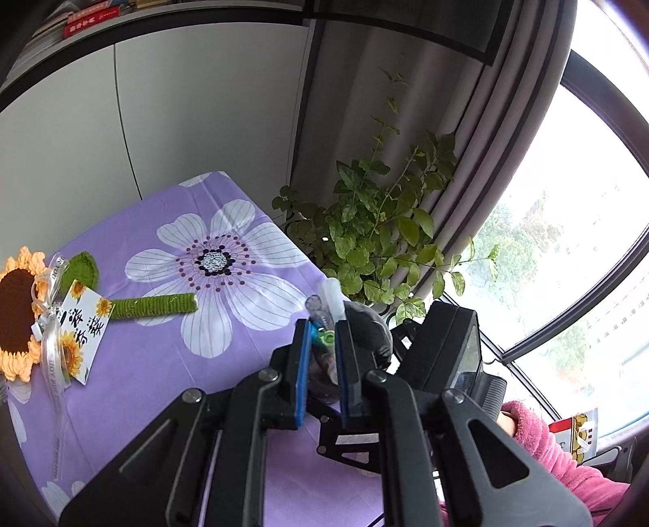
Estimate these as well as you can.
Prompt: In the actual world, pixel (360, 114) is how far from pixel (467, 341)? Round it.
Response: Around 0.69 m.

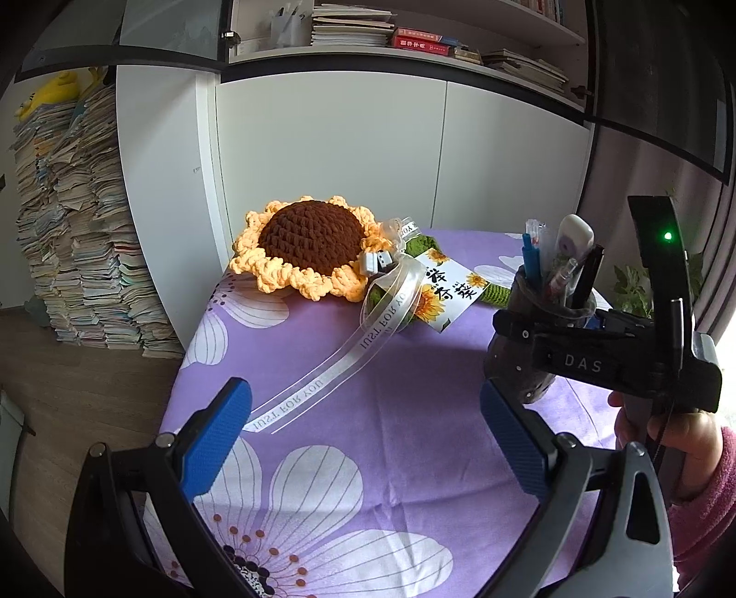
Prompt: In the actual world, pixel (302, 401) is how far from pixel (537, 189)? Round it.
Response: Around 0.83 m.

